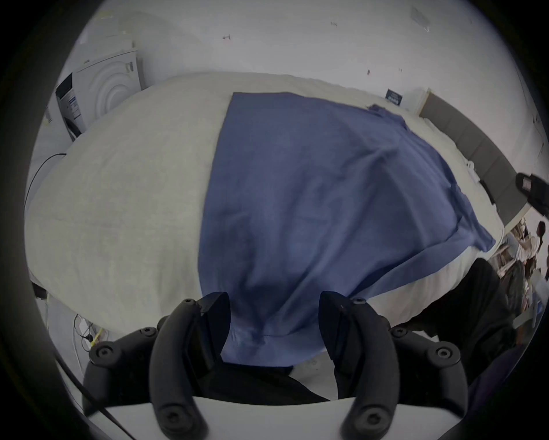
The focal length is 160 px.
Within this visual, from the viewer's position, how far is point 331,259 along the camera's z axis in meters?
0.14

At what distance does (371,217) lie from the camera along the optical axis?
170 millimetres

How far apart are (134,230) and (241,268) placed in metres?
0.12

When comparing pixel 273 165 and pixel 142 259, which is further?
pixel 273 165

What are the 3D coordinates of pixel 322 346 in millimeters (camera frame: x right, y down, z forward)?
(40, 107, 109)

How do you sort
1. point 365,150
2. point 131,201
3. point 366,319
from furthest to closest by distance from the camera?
point 365,150, point 131,201, point 366,319

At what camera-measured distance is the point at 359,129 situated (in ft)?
0.97

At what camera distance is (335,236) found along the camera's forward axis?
0.15 metres

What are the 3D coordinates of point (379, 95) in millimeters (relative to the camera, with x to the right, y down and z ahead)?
(823, -975, 859)

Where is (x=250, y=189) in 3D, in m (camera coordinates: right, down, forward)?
(-0.025, -0.031, 0.166)

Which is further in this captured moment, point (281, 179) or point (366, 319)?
point (281, 179)

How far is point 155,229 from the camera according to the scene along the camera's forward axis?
0.13m

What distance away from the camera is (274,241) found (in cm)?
14.0

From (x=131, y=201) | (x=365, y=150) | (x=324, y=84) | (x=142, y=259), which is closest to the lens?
(x=142, y=259)

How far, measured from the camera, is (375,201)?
0.601ft

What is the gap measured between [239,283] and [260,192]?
9.0cm

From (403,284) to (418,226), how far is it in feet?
0.28

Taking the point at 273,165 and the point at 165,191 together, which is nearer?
the point at 165,191

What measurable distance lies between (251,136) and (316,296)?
0.728 feet

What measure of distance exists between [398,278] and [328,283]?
0.09 m

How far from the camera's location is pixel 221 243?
0.13m

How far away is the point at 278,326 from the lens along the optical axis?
10.8cm

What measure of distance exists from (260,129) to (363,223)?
204 mm
